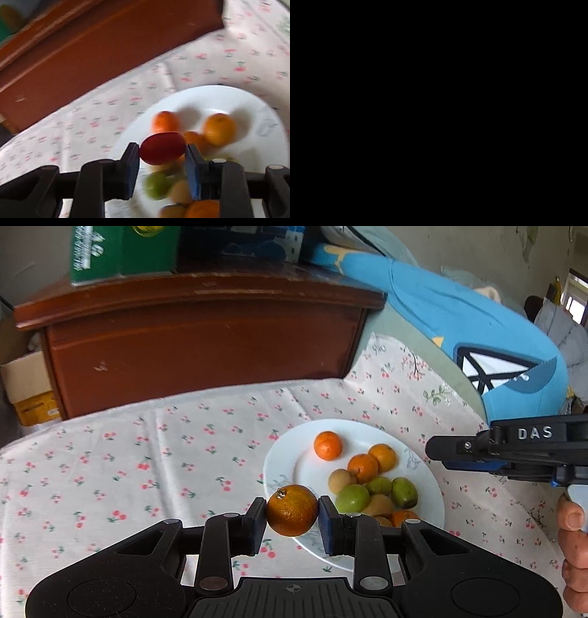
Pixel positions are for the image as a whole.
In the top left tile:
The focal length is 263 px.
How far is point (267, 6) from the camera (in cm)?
25.0
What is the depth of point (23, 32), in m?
0.330
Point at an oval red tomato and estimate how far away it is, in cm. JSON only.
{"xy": [163, 148], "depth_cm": 14.0}
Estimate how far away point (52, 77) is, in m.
0.403
